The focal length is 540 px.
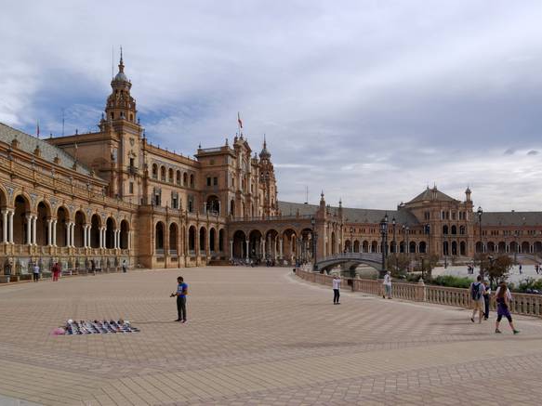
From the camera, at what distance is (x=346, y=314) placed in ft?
63.9

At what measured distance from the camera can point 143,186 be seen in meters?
78.7

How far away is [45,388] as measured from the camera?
28.1ft

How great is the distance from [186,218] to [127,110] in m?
17.1

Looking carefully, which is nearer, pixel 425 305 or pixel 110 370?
pixel 110 370

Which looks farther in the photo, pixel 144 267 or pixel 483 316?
pixel 144 267

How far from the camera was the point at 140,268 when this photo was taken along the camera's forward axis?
6416 centimetres

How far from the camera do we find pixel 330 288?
35809 mm

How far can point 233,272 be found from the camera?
2234 inches

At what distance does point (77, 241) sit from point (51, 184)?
42.1 ft

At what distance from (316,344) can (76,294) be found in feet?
55.4

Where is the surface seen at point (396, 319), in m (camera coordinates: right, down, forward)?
(4.20, 3.89, 18.05)

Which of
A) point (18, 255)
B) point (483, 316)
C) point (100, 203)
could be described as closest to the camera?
point (483, 316)

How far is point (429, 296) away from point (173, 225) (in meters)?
54.0

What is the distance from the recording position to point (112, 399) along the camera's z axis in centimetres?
808

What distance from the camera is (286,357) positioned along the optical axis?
11.3m

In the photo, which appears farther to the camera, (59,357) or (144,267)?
(144,267)

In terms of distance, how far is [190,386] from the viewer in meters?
8.80

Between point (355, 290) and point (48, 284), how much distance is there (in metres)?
19.0

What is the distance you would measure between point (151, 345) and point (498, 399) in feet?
25.3

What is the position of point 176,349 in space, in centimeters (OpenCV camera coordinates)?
(-210, 326, 1206)

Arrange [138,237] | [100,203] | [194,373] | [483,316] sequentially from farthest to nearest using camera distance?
[138,237] → [100,203] → [483,316] → [194,373]

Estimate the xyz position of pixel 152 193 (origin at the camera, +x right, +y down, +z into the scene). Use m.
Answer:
(-17.48, -1.36, 79.96)
